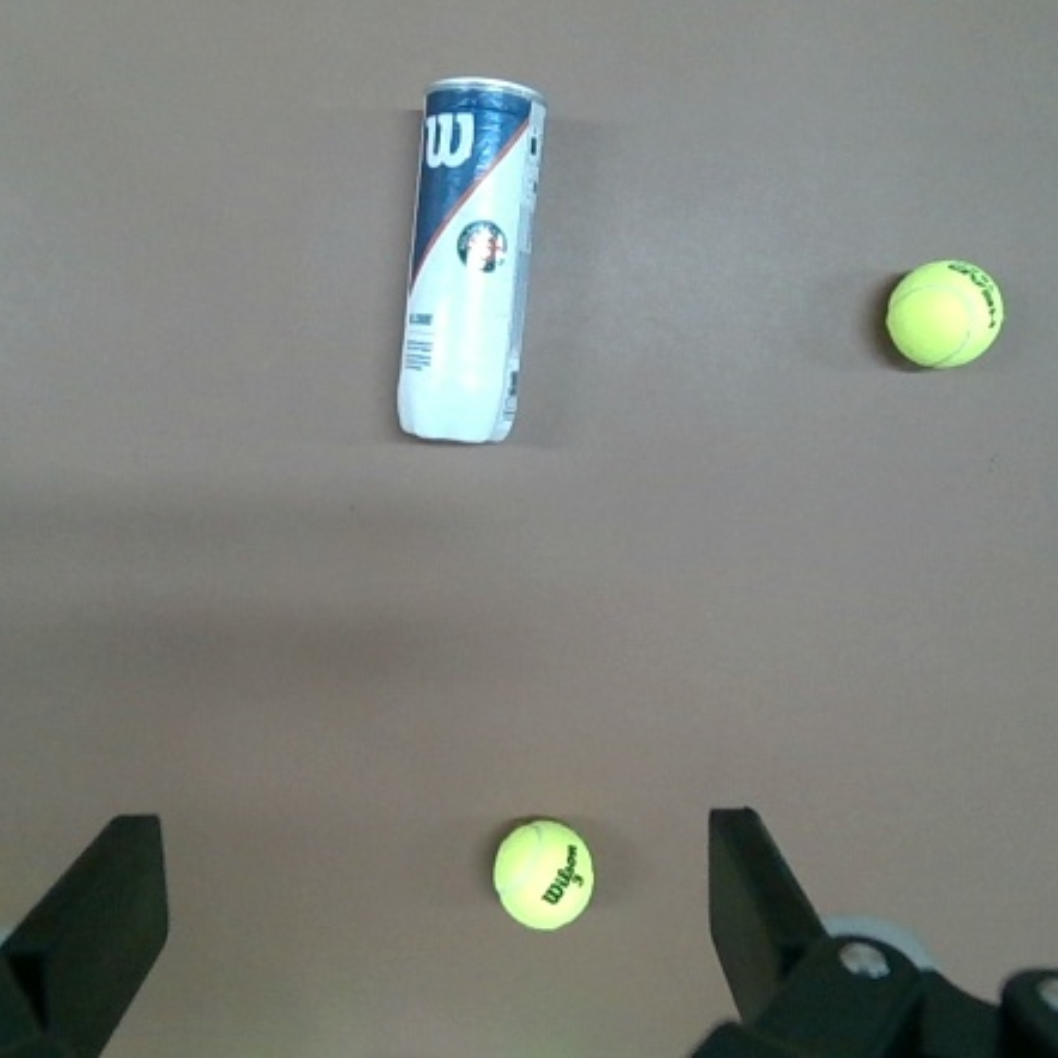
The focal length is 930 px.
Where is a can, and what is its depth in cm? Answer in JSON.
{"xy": [484, 125], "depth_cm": 52.8}
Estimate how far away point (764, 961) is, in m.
0.12
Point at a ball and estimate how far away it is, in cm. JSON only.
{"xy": [949, 302], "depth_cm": 56.7}
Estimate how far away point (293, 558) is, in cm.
63.8
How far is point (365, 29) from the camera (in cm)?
59.2
